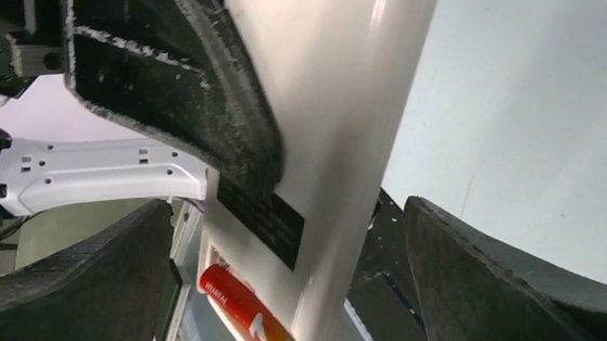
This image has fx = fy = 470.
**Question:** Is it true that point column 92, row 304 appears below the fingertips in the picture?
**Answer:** Yes

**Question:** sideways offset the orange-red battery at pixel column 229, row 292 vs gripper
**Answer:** Left 1.8cm

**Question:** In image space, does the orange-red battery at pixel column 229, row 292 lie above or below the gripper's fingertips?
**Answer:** Below

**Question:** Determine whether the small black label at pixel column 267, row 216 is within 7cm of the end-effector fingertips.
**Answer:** Yes

